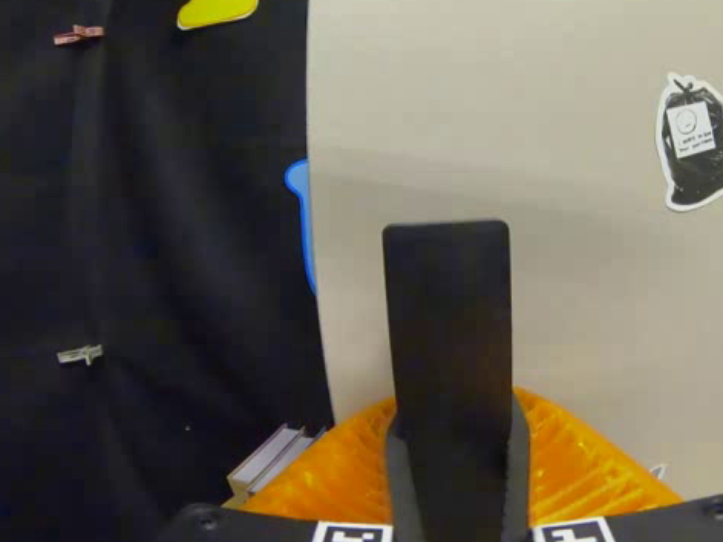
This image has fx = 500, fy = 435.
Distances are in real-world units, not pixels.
point-to-point distance the point at (146, 406)–the point at (132, 394)	3.8 centimeters
measured depth of the point at (132, 394)	89.3 centimeters
the point at (101, 276) z distance from camera	88.3 centimeters
depth reading for the point at (68, 129)	82.1 centimeters
